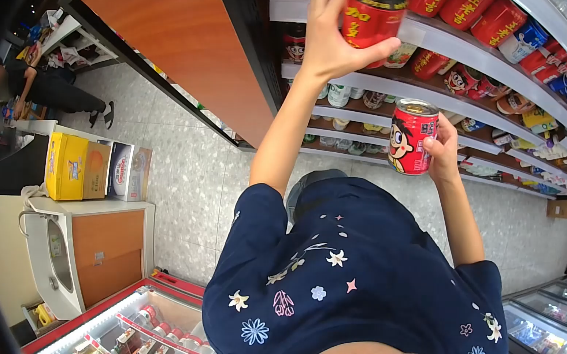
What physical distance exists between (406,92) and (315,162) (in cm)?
96.6

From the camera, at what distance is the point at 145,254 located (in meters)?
1.497

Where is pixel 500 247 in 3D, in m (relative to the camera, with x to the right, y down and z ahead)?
(2.063, 0.708, 1.308)

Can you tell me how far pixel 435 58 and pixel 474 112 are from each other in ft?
0.917

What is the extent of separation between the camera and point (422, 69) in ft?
1.245

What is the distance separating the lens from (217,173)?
1.569m

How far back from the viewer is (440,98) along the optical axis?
0.469 m

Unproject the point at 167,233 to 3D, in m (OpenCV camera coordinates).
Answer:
(-0.945, 0.439, 1.596)

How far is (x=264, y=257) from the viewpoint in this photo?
24.6 cm

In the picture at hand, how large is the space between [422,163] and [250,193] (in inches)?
10.21

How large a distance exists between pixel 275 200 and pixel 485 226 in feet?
6.693

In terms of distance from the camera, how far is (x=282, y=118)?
297 millimetres

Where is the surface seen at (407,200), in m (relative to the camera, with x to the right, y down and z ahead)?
(0.845, 0.164, 1.374)

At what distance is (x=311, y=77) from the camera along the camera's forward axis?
25.0 cm

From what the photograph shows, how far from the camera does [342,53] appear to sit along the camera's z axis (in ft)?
0.683

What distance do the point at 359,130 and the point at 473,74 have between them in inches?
24.21

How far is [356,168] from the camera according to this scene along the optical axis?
144.0 centimetres

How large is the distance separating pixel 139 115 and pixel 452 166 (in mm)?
2255
